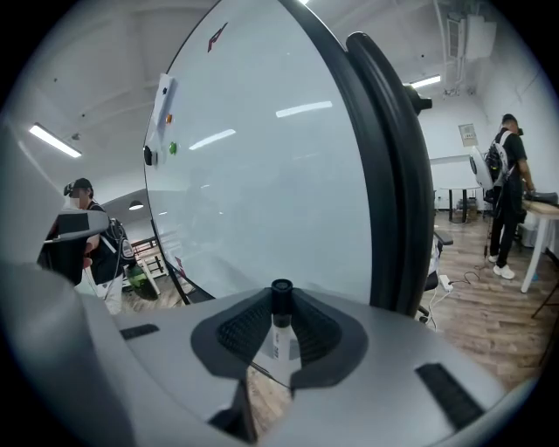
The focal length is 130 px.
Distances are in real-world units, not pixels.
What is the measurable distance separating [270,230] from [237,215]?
0.174 feet

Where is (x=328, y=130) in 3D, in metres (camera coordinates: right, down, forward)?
(0.034, -0.067, 0.082)

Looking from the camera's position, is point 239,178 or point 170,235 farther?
point 170,235

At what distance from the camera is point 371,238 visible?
0.277ft

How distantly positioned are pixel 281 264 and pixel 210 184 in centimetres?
15.2

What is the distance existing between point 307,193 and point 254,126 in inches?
3.47

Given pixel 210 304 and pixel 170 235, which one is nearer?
pixel 210 304

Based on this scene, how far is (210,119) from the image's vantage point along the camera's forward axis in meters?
0.148

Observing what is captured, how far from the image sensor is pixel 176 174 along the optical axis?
0.255 meters

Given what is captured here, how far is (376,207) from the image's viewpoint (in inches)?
3.06

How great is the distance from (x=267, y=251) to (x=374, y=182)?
0.122m

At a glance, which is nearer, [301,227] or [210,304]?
[210,304]

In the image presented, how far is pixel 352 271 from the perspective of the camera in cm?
10.0

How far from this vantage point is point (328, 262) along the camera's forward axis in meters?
0.110

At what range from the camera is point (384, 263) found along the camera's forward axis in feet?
0.267

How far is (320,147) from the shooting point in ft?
0.294

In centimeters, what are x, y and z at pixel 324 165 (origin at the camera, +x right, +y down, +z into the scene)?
(3.1, -4.3, 9.2)
